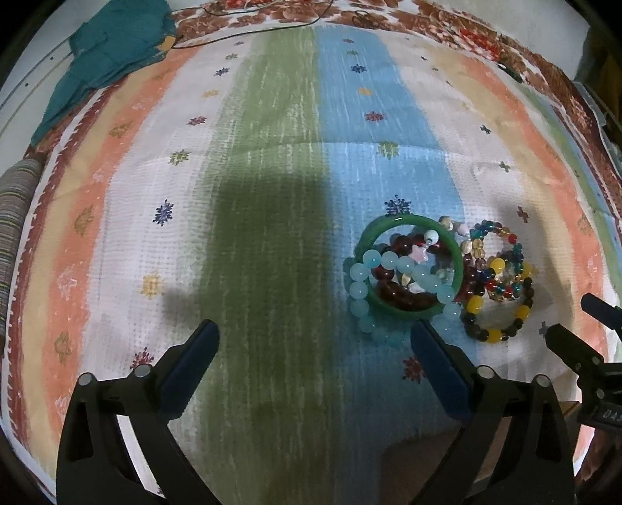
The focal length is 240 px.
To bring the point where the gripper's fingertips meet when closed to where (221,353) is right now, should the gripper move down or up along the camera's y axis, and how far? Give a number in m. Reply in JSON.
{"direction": "down", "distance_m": 0.026}

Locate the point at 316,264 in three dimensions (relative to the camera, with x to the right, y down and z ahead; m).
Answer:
(0.001, 0.005, 0.158)

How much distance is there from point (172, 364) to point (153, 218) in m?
0.14

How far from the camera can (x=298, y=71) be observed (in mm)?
242

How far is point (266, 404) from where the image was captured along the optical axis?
0.12 meters

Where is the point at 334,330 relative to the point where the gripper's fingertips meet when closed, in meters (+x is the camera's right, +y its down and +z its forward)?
(0.012, 0.011, 0.012)

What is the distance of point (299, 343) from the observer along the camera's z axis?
0.454 feet

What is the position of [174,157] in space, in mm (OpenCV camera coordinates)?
(-135, -95, 186)

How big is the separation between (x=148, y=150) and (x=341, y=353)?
26.5 centimetres

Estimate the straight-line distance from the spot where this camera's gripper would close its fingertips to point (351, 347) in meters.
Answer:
0.03

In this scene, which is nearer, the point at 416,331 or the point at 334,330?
the point at 416,331

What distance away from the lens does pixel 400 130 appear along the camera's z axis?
205 millimetres

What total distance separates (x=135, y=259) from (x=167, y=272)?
0.04 metres

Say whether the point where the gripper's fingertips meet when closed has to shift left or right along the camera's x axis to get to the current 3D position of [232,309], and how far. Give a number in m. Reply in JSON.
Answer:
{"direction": "left", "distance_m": 0.053}

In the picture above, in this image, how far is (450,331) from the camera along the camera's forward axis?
14.4 cm

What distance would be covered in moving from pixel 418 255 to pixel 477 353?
91 millimetres

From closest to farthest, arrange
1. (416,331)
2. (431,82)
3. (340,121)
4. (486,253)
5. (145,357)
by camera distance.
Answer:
(416,331) → (145,357) → (486,253) → (340,121) → (431,82)

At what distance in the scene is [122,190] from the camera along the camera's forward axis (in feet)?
0.57

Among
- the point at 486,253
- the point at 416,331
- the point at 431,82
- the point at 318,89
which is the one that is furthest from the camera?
the point at 431,82

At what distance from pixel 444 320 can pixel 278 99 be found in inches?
10.40

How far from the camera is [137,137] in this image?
0.655 feet

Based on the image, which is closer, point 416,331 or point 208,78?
point 416,331

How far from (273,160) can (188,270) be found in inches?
4.36

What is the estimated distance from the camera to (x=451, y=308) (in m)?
0.13

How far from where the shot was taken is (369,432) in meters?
0.12

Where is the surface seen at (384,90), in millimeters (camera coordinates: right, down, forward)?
(84, -202, 231)

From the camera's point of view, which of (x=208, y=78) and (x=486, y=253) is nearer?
(x=486, y=253)
